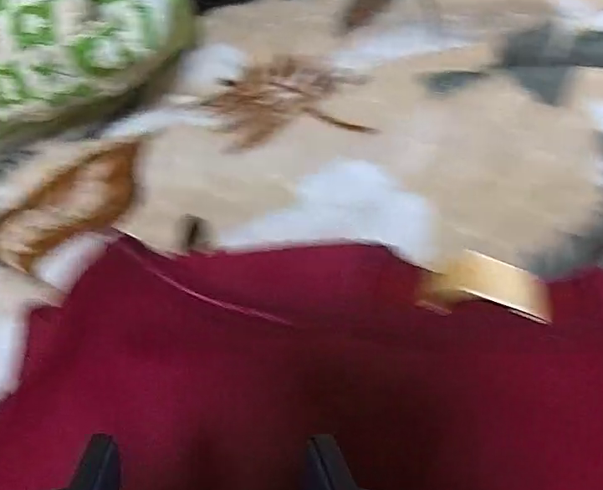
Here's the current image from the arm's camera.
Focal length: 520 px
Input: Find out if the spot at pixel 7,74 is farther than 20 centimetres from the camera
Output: Yep
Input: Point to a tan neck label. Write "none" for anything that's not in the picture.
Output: 491,285
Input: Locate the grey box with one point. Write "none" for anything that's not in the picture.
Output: none
